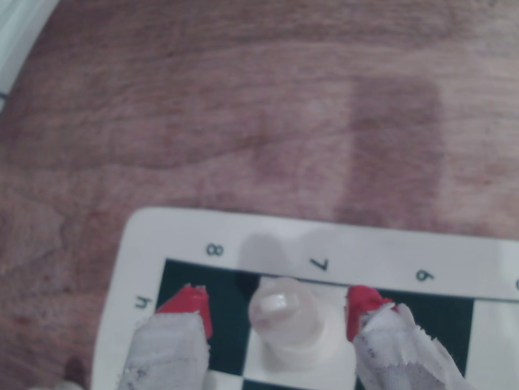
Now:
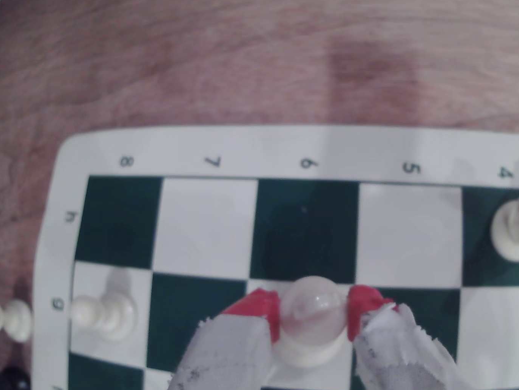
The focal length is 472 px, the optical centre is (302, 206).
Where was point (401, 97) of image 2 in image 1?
[516, 206]
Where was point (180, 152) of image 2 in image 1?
[280, 248]
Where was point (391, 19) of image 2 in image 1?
[506, 115]
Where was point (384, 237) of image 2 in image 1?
[493, 356]
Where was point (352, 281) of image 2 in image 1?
out of view
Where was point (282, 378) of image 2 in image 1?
out of view
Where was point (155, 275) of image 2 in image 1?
[246, 382]
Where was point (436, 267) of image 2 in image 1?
out of view
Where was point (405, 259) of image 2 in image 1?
[509, 378]
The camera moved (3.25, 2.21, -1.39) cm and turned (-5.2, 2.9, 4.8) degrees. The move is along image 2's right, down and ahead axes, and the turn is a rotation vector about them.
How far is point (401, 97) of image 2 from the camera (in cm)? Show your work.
Match in image 1: (516, 206)
Lens distortion: too large to triangulate
Estimated depth ≈ 17.6 cm
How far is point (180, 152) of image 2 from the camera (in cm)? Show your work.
Match in image 1: (280, 248)
Lens distortion: too large to triangulate
Estimated depth ≈ 17.8 cm
